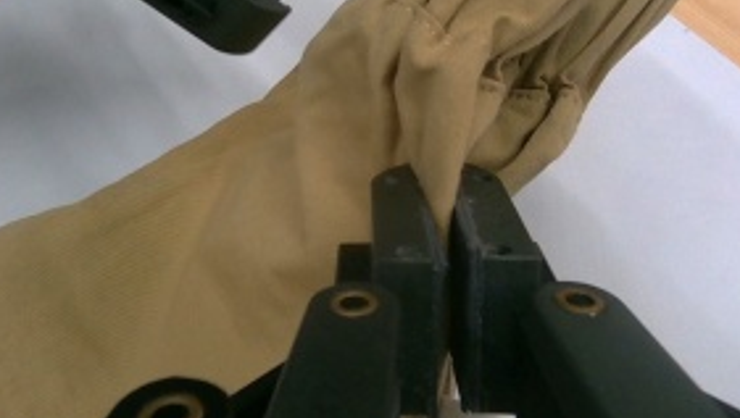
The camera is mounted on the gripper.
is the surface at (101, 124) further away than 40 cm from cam No.
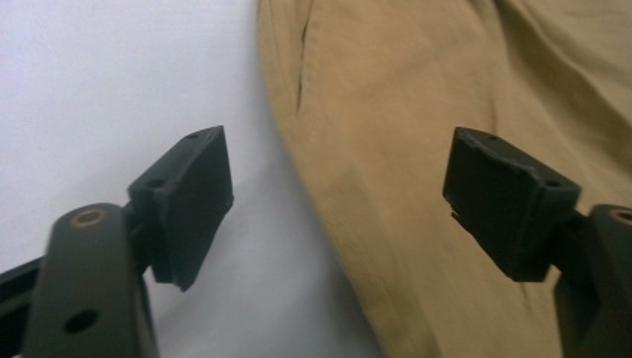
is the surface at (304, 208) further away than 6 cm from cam Yes.
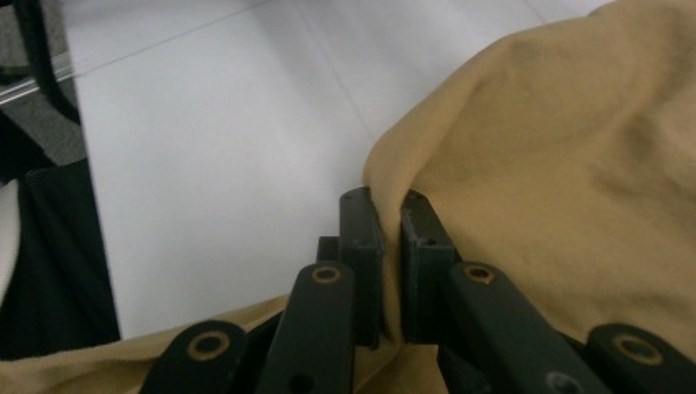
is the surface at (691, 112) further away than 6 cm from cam Yes.
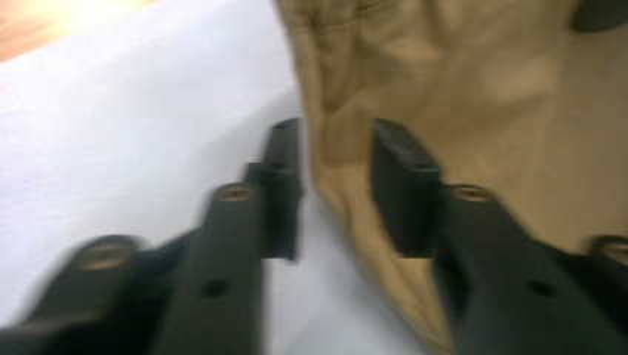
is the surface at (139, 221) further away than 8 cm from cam Yes.
